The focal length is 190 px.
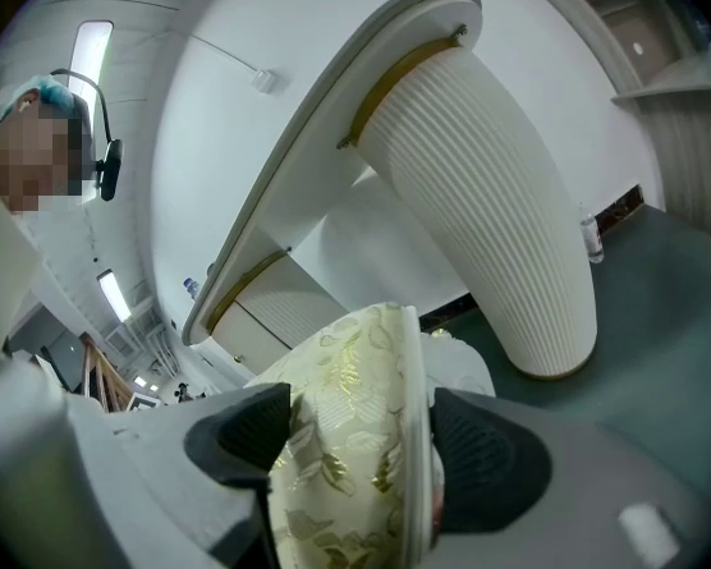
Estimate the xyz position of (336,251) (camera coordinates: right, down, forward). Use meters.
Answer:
(-0.068, -0.122, 0.703)

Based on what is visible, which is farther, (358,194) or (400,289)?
(400,289)

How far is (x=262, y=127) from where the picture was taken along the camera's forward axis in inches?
21.43

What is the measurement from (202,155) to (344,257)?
81.9cm

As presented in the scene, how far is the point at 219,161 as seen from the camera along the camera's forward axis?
657 millimetres

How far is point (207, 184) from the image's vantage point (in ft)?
2.407

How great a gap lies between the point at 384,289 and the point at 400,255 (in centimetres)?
15.8

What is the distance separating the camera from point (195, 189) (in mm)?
771

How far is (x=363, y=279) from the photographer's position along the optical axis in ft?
2.412

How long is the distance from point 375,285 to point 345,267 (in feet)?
0.431

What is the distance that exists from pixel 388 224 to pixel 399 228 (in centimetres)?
3.8

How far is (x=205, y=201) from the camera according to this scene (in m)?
0.792

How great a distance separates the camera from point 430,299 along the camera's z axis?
2.275ft

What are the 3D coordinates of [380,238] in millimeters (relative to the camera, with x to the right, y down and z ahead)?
(82, -152, 627)

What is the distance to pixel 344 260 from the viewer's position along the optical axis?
0.714 metres
